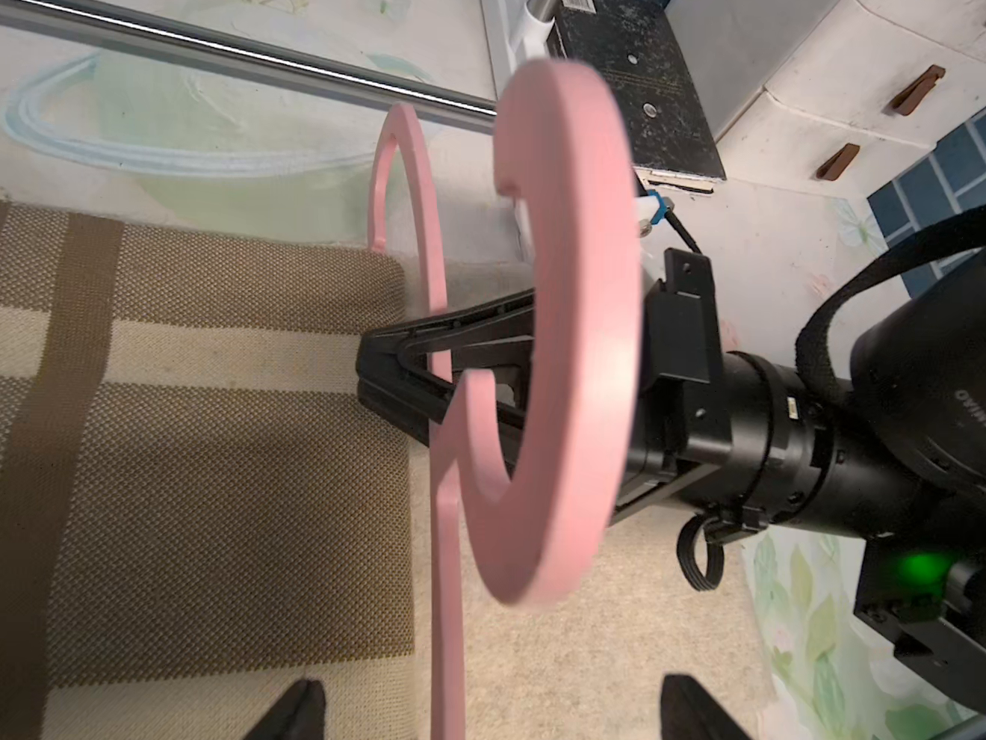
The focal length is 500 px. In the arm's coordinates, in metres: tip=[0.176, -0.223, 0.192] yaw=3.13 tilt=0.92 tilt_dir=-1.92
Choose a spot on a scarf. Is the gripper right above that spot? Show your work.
Scarf: pixel (101, 466)
Where the gripper would land: (362, 647)
Offset right in the image ≈ -0.111 m
Offset up in the image ≈ 0.066 m
Image right, in the arm's axes = (cos(yaw), sin(yaw)) = (cos(3.13), sin(3.13)) = (-1.000, 0.012)
Image up, in the arm's axes = (-sin(yaw), cos(yaw)) = (-0.012, -1.000)
Move = offset right × image right + offset up × image up = -0.111 × (-1.000, 0.012) + 0.066 × (-0.012, -1.000) = (0.110, -0.067) m
New position = tip + move = (0.176, -0.223) + (0.110, -0.067) = (0.286, -0.290) m
Length of the move = √(0.110² + (-0.067)²) = 0.129 m
Lined up (within 0.02 m)? 0.129 ≥ 0.02, so no
